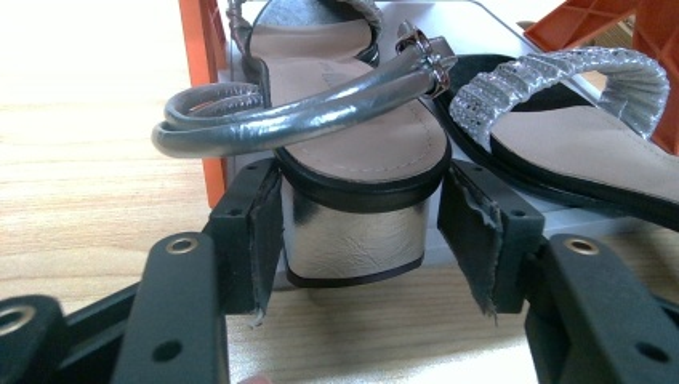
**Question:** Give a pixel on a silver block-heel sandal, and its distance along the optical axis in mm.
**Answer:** (353, 152), 88 mm

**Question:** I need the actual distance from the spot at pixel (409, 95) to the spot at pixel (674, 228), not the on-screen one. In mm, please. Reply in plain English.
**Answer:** Around 116 mm.

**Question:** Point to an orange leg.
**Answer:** (196, 42)

